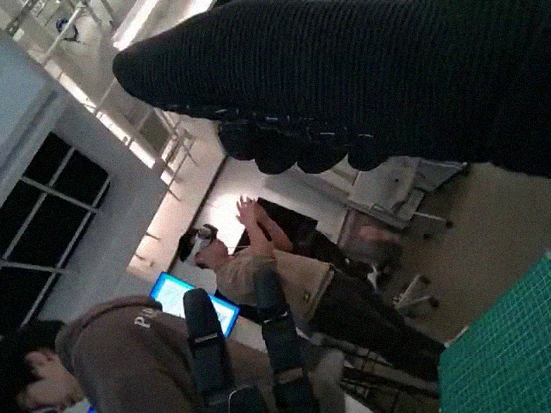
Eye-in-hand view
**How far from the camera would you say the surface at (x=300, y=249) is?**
8.7 feet

